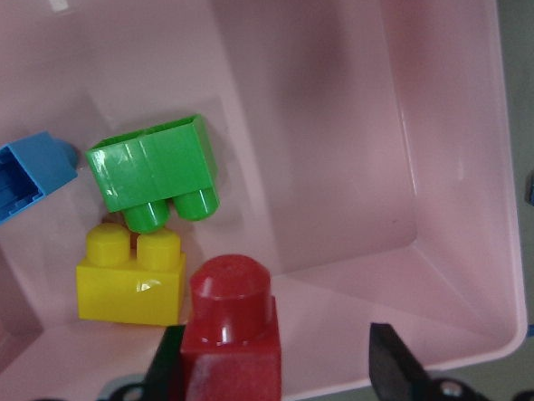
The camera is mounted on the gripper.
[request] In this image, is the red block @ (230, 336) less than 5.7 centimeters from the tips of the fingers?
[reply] yes
